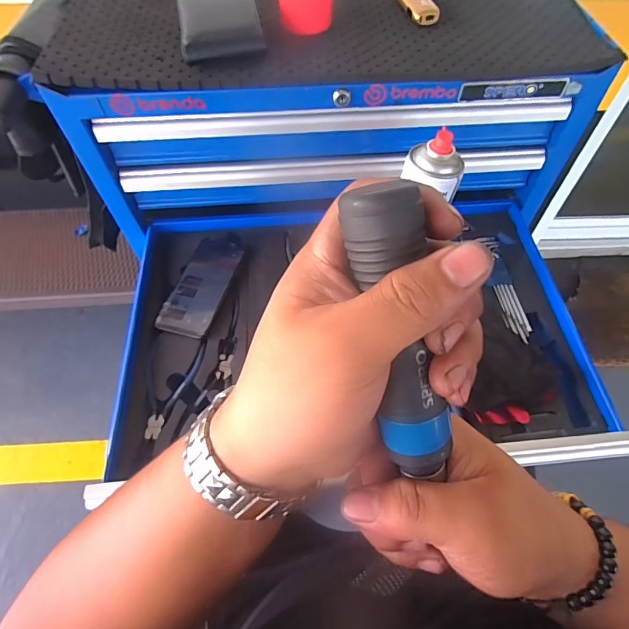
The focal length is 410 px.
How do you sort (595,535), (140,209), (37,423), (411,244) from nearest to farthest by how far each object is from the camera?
(411,244) → (595,535) → (140,209) → (37,423)

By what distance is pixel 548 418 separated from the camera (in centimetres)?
49.7

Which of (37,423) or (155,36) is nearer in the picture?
(155,36)

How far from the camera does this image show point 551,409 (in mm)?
499

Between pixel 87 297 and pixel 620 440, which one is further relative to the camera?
pixel 87 297

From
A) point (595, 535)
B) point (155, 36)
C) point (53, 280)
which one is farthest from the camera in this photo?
point (53, 280)

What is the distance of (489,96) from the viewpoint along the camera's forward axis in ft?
1.621

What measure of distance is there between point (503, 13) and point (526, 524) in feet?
2.071

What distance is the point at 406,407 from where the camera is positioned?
17.6 cm

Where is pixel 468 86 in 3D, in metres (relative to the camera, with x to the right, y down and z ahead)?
(0.184, -0.271, 0.484)

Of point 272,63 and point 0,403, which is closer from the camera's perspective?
point 272,63

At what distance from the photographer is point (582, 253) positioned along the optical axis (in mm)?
1446

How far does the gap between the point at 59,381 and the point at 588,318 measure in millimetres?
1753

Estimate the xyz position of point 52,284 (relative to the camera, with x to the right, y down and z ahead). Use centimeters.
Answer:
(-68.7, -7.8, 112.4)

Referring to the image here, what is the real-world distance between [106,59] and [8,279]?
0.812 meters

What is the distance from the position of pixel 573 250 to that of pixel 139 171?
145.6 centimetres

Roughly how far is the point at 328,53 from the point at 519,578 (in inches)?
20.87

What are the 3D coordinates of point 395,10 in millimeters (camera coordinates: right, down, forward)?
(109, -405, 544)

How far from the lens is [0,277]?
41.40 inches

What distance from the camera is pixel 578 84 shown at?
487 millimetres

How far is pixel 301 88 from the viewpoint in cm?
47.4

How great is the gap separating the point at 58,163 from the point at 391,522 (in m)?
0.779

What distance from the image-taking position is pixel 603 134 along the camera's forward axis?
1075 mm
